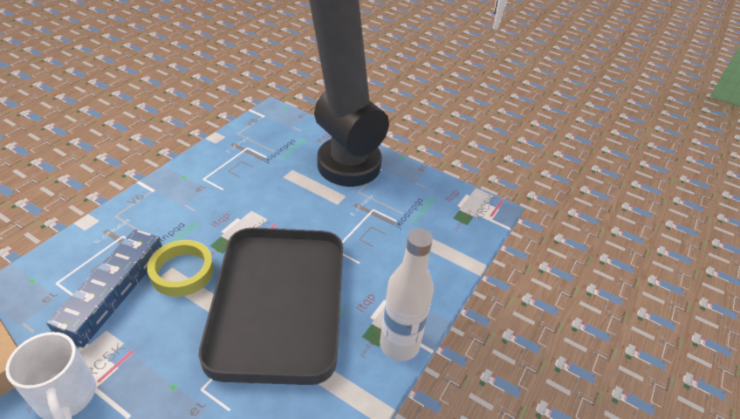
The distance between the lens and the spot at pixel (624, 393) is 145 centimetres.
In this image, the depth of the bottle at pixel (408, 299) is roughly 66 centimetres.
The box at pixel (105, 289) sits 77 centimetres from the camera.
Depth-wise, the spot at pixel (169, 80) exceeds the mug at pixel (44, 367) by 175 centimetres.
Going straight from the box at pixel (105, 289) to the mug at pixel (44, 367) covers 13 centimetres.
